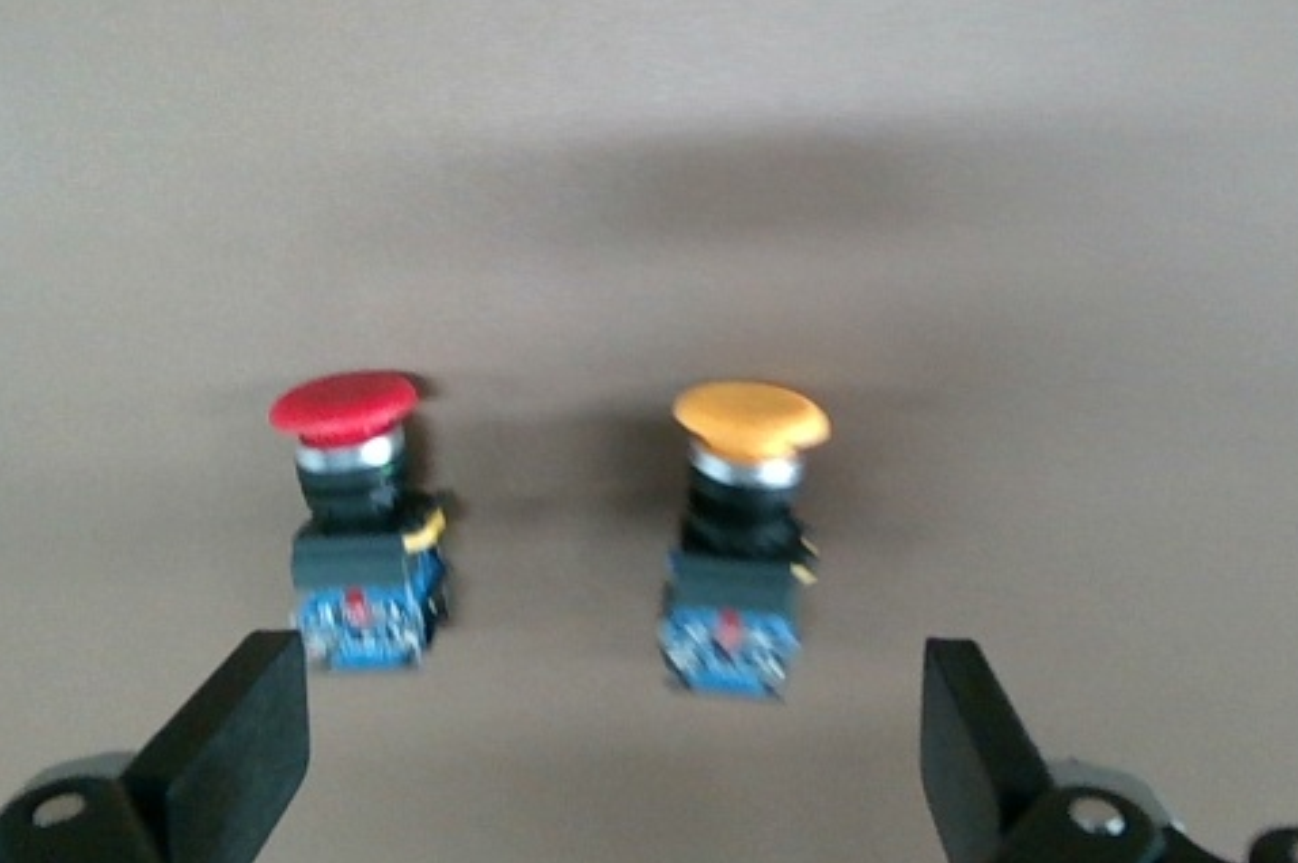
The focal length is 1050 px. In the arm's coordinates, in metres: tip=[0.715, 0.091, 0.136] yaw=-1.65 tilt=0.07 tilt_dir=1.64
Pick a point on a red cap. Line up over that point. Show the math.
Red cap: at (351, 408)
Where the gripper would land: (682, 450)
Offset right in the picture ~ -0.087 m
Offset up in the picture ~ 0.012 m
Picture right, in the arm's axes = (cos(yaw), sin(yaw)) = (cos(-1.65), sin(-1.65)) = (-0.079, -0.997)
Picture up, in the arm's axes = (-sin(yaw), cos(yaw)) = (0.997, -0.079)
Move = offset right * picture right + offset up * picture up = -0.087 * (-0.079, -0.997) + 0.012 * (0.997, -0.079) = (0.019, 0.086) m
New position = tip + move = (0.715, 0.091) + (0.019, 0.086) = (0.734, 0.177) m
Distance to move = sqrt(0.019**2 + 0.086**2) = 0.088 m
Lined up already (within 0.02 m)? 0.088 >= 0.02, so no
